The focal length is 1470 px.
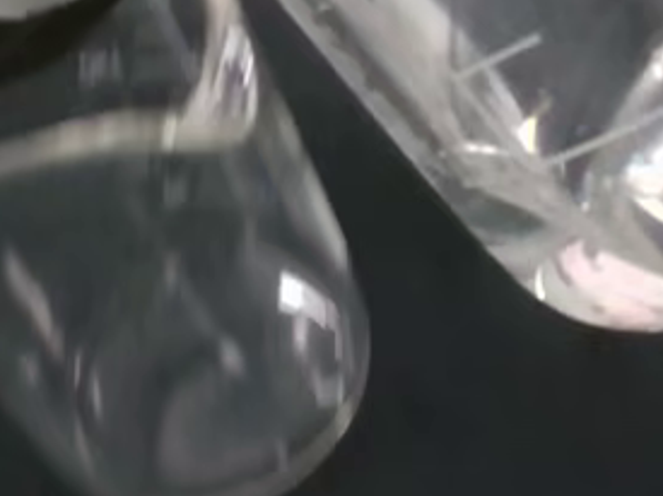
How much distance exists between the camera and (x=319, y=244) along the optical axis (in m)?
0.29

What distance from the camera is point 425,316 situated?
0.28m

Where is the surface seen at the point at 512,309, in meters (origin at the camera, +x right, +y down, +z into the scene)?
(0.033, 0.011, 0.273)

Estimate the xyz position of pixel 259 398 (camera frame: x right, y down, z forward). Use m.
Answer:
(-0.013, 0.028, 0.276)

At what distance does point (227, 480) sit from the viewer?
0.877 feet

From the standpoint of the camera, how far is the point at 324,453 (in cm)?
26.5

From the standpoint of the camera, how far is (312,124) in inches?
12.41

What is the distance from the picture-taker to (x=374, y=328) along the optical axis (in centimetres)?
27.9

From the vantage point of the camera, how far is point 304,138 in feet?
1.03

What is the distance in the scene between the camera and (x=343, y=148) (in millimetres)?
309

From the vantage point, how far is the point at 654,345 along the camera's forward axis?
260 mm
